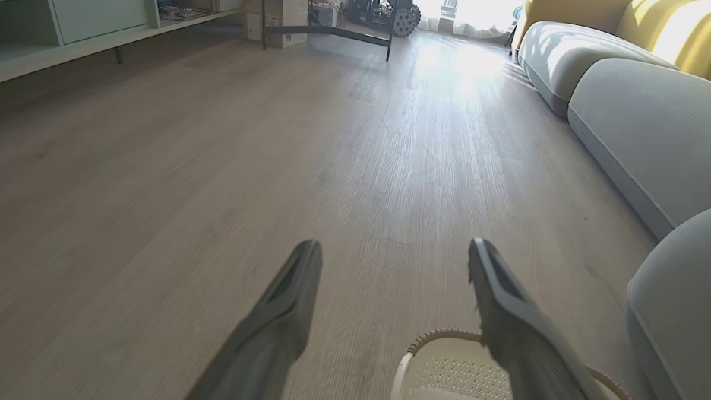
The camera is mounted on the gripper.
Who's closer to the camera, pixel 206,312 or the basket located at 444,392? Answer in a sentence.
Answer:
The basket located at 444,392 is nearer the lens.
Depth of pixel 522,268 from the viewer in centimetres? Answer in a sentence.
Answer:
I'd say 82.0 cm.
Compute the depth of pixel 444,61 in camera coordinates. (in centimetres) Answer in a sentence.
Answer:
I'd estimate 257.6 cm.
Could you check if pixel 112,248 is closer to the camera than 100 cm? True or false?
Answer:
True
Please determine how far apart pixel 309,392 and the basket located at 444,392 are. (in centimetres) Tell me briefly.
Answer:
Around 20.3 cm.
